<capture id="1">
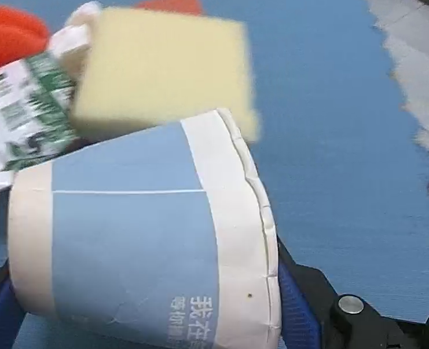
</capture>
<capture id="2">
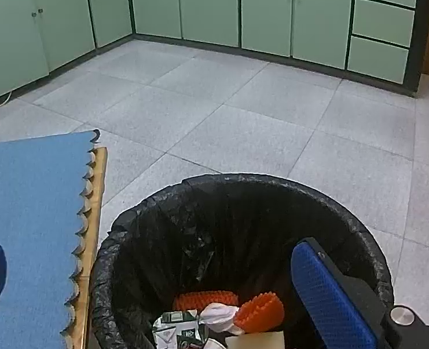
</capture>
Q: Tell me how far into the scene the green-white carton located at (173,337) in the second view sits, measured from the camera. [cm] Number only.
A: 45.0
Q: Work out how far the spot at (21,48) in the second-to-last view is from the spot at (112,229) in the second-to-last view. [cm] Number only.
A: 15.1
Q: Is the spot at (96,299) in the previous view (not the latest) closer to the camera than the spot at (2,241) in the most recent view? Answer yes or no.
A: yes
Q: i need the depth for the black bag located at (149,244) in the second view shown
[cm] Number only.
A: 44.0
